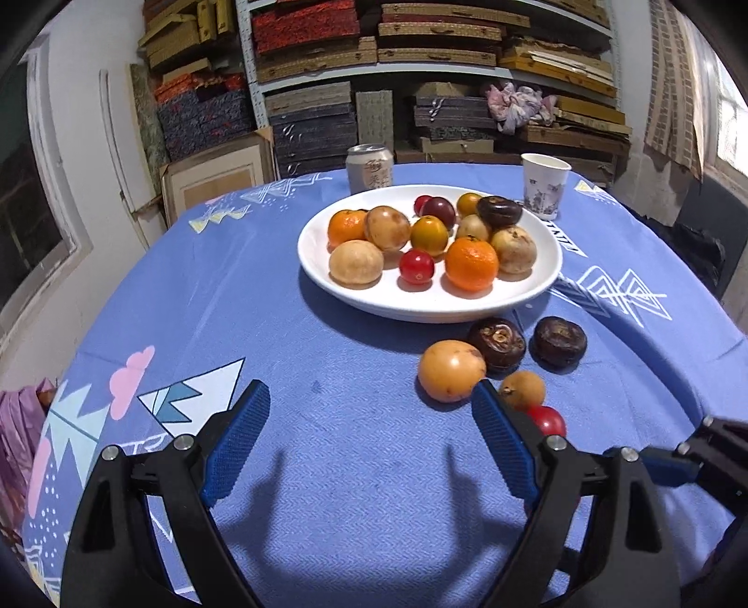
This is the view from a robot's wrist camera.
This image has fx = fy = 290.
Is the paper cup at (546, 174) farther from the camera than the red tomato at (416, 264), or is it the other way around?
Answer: the paper cup
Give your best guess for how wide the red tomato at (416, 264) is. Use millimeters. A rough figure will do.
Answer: 29 millimeters
